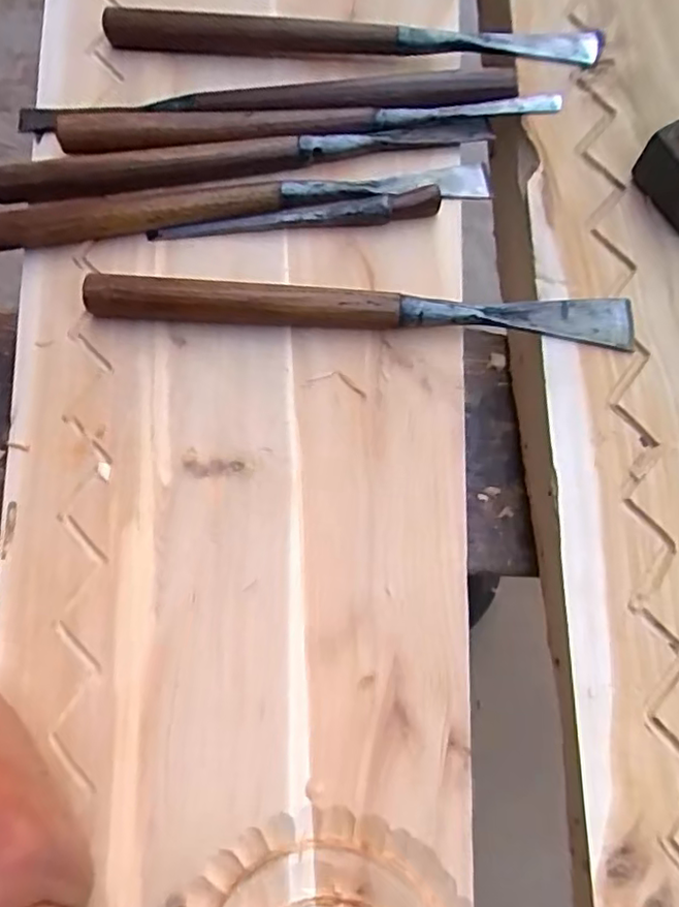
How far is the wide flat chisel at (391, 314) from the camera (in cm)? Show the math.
Opposite edges: (83, 290), (634, 328)
Physical size: about 25.6 cm
Size in the image = sqrt((634 - 83)^2 + (328 - 290)^2) = 552 px
Focal length: about 640 px
Depth = focal length * physical size / size in the image = 640 * 25.6 / 552 = 29.7 cm
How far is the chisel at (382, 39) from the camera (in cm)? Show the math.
Opposite edges: (102, 26), (599, 55)
Physical size: about 26.6 cm
Size in the image = sqrt((599 - 102)^2 + (55 - 26)^2) = 498 px
Depth = focal length * physical size / size in the image = 640 * 26.6 / 498 = 34.2 cm
